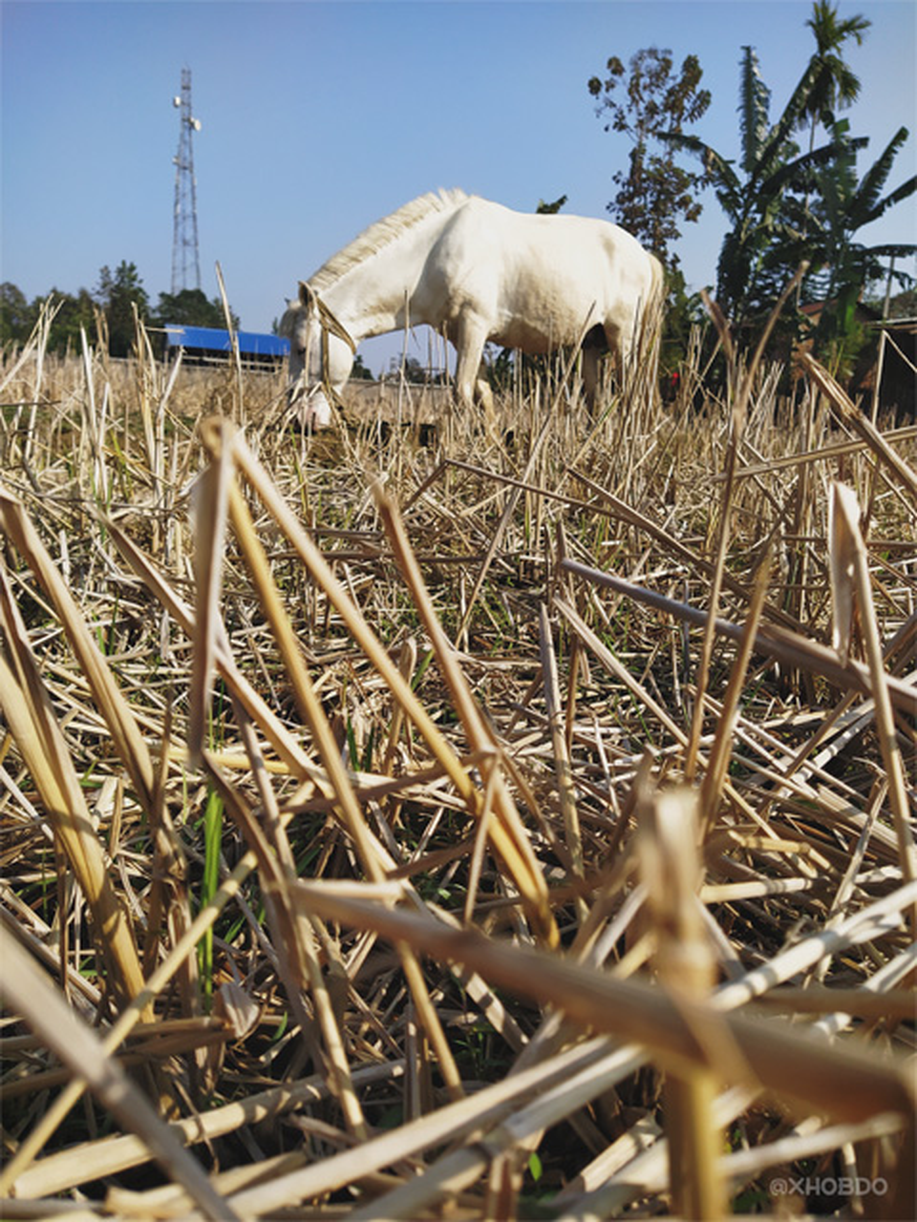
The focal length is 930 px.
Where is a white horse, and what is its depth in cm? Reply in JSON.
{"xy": [472, 291], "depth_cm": 454.5}
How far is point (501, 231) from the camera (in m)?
4.751
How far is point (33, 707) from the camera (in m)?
1.204
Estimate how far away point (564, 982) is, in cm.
101.3
